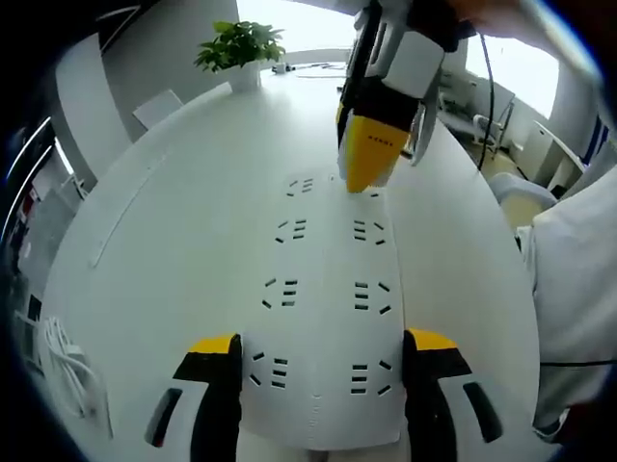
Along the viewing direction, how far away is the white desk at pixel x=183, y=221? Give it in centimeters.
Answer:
19.9cm
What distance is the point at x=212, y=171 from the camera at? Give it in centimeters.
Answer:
25.2cm
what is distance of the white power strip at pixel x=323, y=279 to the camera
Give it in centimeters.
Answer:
11.7cm
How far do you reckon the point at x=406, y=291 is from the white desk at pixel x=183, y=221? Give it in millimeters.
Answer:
235mm
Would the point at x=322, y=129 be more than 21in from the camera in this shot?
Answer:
No
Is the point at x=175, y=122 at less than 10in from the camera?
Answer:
No
